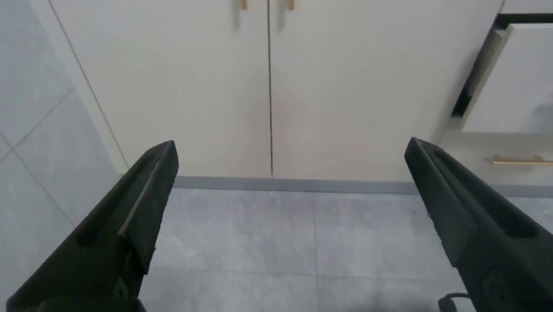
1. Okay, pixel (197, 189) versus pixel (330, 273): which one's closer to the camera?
Going with pixel (330, 273).
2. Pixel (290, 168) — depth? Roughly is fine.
Looks like 0.89 metres.
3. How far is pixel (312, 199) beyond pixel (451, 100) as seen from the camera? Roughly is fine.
Pixel (312, 199) is farther by 0.29 metres.
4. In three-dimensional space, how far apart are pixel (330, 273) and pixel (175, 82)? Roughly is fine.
About 0.63 metres.
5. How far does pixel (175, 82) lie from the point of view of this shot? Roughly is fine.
About 0.71 metres.
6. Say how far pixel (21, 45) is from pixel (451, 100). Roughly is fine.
Estimated: 0.90 metres.
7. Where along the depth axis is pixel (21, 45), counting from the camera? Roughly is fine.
Its depth is about 0.58 metres.
